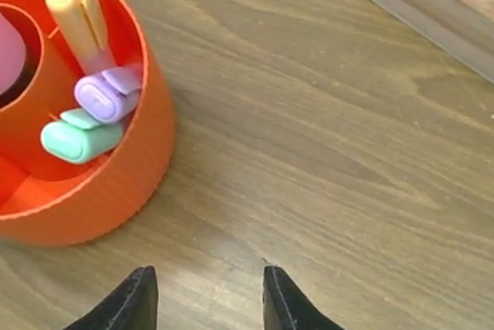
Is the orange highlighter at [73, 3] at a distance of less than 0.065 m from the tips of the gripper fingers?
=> No.
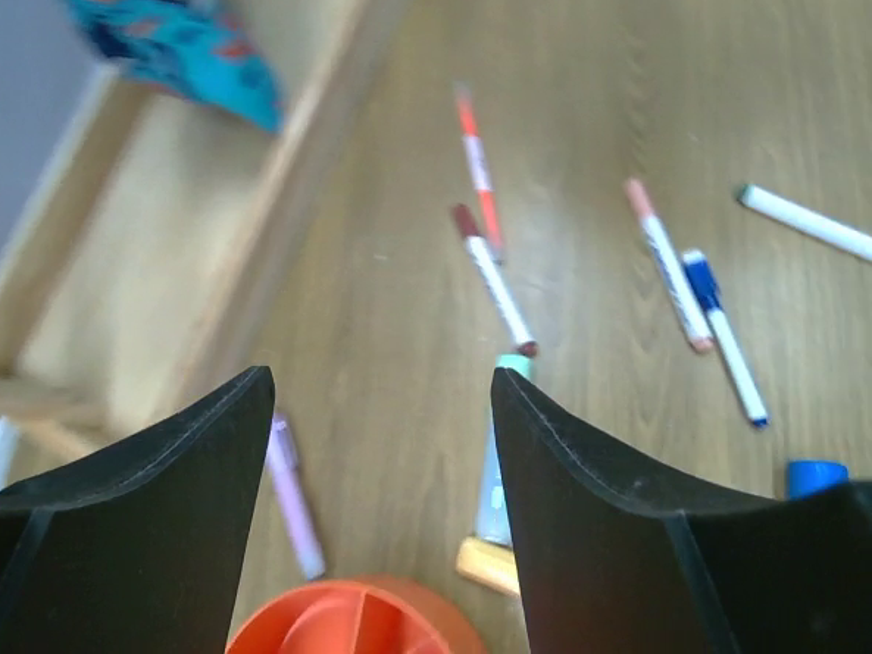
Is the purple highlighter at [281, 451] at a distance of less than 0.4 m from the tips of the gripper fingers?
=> Yes.
